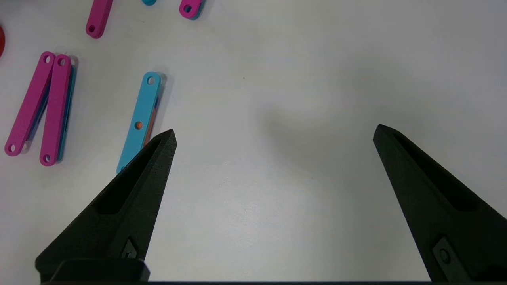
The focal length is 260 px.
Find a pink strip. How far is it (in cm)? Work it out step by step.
Pixel: (32, 101)
Opposite edges: (11, 155), (52, 53)
Span in the image = √((52 − 11)² + (155 − 53)²) = 110 px
True span ≈ 12.8 cm
Distance = focal length × true span / span in the image = 260 × 12.8 / 110 = 30.3 cm
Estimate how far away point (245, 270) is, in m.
0.257
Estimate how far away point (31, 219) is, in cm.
30.0
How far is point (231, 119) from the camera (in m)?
0.271
